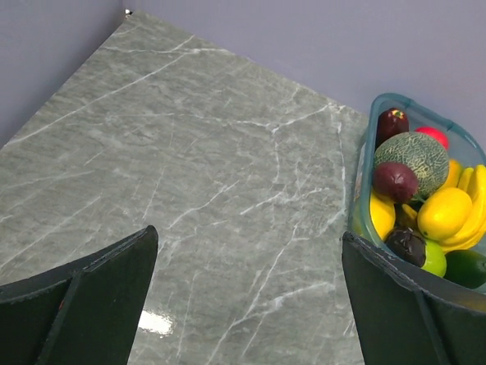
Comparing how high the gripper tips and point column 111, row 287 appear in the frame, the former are higher.
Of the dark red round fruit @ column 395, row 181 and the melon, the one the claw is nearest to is the dark red round fruit.
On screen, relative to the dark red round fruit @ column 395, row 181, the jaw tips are lower.
